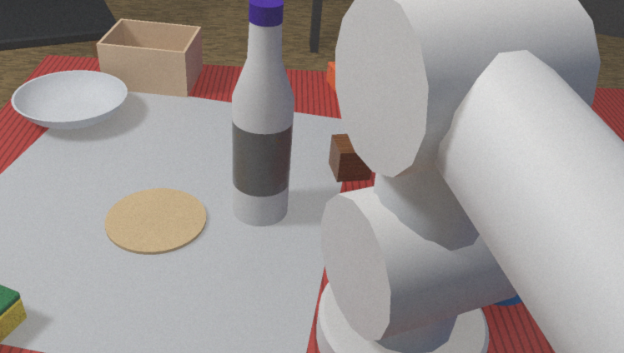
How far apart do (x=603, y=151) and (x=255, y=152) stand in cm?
34.6

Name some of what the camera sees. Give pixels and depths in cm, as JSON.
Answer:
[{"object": "coaster", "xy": [155, 221], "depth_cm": 59.4}, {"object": "bottle", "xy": [262, 121], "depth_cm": 53.1}, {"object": "block", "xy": [346, 161], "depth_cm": 66.6}, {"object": "bowl", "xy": [69, 99], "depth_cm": 78.3}]

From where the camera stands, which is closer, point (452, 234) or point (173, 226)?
point (452, 234)

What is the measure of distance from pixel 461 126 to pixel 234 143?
31.0cm

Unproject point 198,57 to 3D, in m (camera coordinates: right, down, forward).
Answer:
(-0.171, -0.179, 0.867)

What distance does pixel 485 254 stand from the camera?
1.294 feet

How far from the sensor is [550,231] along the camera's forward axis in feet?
0.815

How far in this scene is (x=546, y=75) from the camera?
0.298m

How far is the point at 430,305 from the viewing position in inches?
15.20

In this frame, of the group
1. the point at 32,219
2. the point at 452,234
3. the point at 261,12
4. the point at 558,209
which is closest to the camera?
the point at 558,209

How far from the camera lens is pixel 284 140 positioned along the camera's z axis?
55.6 centimetres

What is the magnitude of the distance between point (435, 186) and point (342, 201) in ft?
0.255

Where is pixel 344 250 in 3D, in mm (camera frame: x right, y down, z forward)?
(24, 54, 422)

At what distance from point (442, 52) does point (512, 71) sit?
0.038m

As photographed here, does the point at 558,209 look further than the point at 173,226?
No

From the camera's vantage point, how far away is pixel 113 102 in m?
0.772

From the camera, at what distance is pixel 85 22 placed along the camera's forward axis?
165.8 centimetres

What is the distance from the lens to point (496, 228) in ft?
0.896
